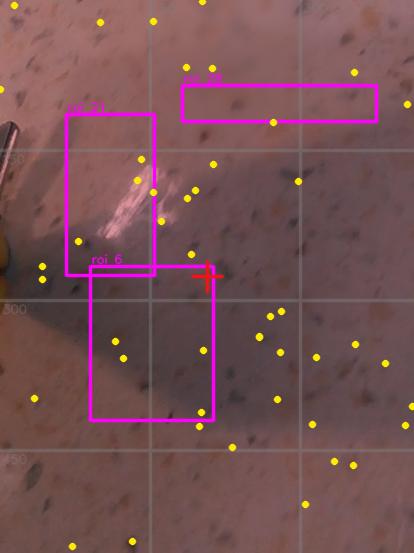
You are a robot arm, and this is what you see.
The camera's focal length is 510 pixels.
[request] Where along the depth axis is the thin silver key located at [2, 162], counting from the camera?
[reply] 99 mm
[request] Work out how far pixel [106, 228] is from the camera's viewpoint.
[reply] 92 mm
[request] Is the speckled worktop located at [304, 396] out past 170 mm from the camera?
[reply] no
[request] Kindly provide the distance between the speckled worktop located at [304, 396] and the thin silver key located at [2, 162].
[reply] 72 mm
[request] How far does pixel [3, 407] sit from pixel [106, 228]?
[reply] 37 mm
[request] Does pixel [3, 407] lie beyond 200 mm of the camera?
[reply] no
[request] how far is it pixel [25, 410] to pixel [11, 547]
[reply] 22 mm
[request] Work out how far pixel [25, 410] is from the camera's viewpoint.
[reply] 87 mm
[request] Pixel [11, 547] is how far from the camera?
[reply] 83 mm
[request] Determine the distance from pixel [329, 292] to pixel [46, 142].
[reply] 60 mm
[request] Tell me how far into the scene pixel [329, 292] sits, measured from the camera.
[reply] 84 mm
